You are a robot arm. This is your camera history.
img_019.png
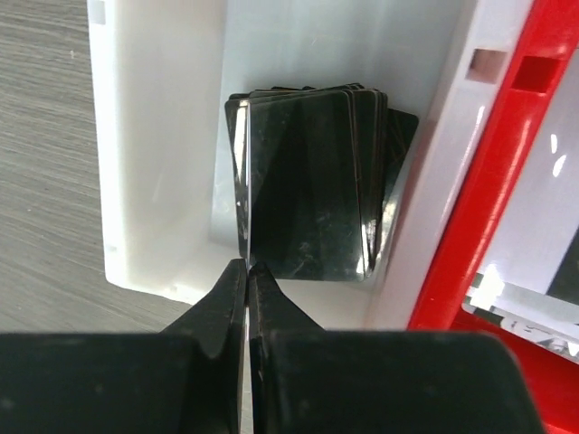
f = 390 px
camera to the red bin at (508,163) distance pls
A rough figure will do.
approx. 10 centimetres
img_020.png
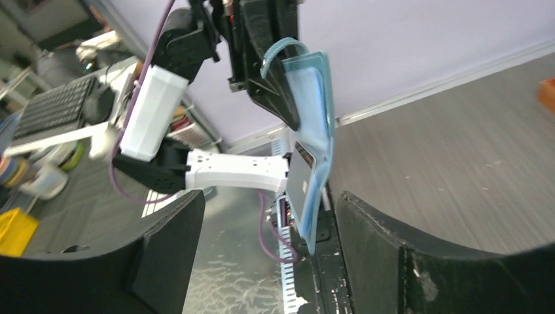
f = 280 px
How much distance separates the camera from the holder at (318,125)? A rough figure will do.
approx. 21 centimetres
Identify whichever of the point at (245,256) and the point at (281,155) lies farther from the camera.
the point at (281,155)
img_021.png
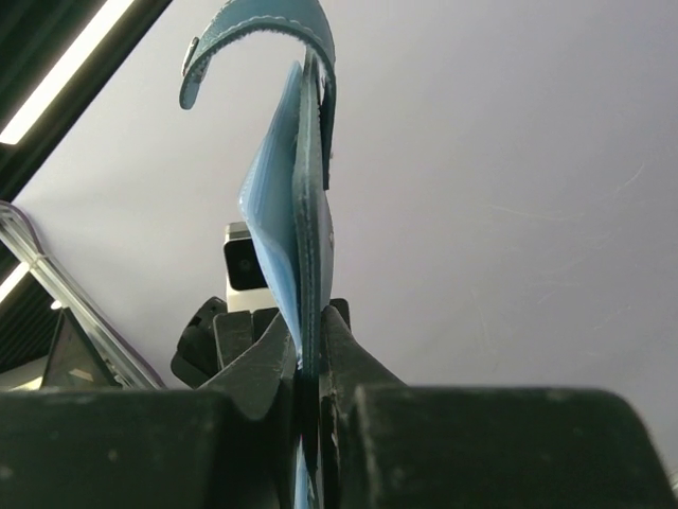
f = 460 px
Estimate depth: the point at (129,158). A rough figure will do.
approx. 68 centimetres
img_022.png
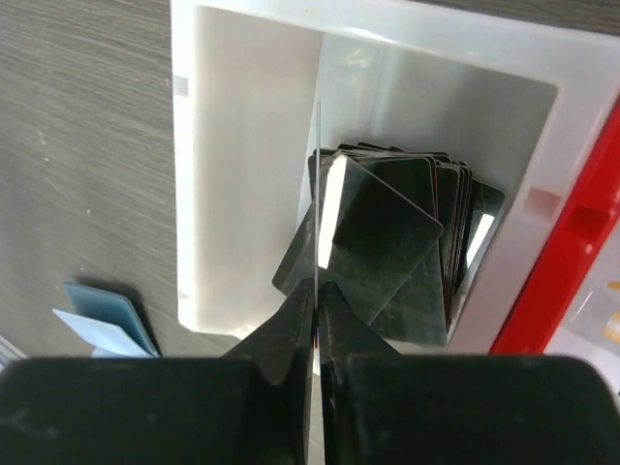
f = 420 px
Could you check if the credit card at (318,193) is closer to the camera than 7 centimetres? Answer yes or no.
no
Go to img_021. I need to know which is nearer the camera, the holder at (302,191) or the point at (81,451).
the point at (81,451)
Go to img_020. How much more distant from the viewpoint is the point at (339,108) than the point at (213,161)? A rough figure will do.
approx. 33 centimetres
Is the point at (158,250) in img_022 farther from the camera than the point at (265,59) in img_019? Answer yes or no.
yes
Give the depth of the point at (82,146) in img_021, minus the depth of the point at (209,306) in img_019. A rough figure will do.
59 centimetres
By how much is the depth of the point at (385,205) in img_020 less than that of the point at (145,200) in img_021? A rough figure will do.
10 centimetres
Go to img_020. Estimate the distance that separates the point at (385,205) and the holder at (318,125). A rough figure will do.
approx. 44 centimetres
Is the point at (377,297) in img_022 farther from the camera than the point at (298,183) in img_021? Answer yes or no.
yes
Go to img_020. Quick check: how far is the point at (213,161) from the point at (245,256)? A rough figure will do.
approx. 26 centimetres
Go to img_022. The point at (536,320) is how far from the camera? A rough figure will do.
approx. 10 centimetres
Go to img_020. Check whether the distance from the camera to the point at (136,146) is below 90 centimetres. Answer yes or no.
yes
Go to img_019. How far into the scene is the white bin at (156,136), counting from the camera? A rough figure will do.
approx. 15 centimetres
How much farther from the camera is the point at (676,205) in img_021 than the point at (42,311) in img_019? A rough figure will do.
28 centimetres
